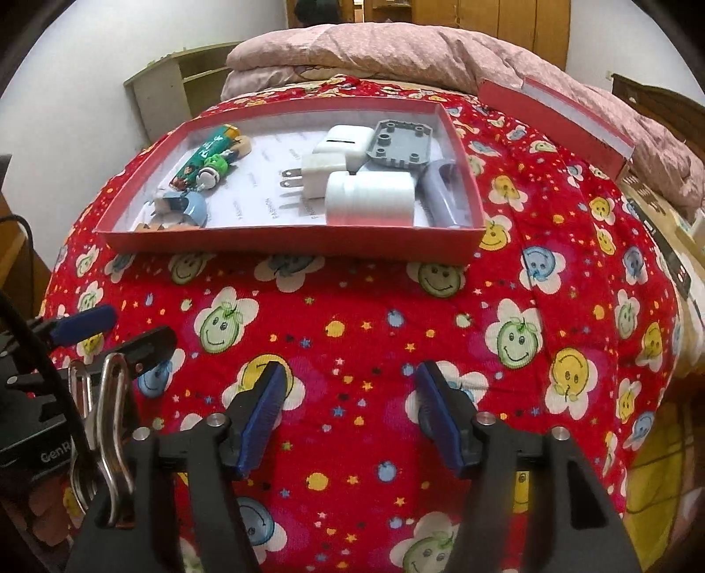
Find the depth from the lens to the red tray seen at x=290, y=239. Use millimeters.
137 millimeters
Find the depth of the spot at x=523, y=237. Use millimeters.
156 millimeters
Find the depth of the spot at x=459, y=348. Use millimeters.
126 millimeters
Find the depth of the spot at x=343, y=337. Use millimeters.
131 millimeters
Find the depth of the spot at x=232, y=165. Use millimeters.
208 millimeters
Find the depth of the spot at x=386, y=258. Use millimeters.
151 millimeters
